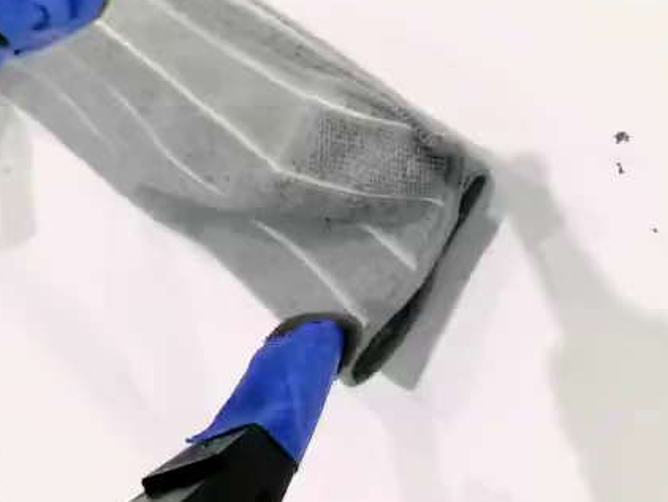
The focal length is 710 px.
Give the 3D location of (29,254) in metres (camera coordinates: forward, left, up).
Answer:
(0.399, 0.163, -0.002)

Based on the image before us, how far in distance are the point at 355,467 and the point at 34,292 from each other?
22.2 cm

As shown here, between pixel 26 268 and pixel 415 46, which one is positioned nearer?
pixel 415 46

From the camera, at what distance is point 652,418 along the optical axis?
0.664ft

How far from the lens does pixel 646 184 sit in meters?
0.188

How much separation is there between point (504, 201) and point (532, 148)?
19mm

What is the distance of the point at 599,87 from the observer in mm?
191

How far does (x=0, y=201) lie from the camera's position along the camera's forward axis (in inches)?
16.00

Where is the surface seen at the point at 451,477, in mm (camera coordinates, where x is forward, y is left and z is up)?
(250, -42, -80)

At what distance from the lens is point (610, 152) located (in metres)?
0.192

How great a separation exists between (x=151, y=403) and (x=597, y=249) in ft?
0.779

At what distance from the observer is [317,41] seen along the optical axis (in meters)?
0.239

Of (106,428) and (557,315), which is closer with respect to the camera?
(557,315)

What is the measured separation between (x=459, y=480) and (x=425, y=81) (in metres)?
0.137

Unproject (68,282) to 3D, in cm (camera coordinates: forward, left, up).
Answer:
(38.1, 13.6, -1.6)

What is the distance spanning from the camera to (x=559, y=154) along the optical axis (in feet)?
0.661

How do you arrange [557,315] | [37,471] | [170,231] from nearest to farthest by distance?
1. [557,315]
2. [170,231]
3. [37,471]

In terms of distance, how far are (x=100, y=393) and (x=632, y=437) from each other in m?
0.272

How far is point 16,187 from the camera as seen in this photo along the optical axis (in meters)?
0.394

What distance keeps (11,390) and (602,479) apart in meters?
0.353

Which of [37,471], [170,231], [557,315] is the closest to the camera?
[557,315]

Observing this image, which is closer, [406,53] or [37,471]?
[406,53]

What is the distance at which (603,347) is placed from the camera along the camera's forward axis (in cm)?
20.7
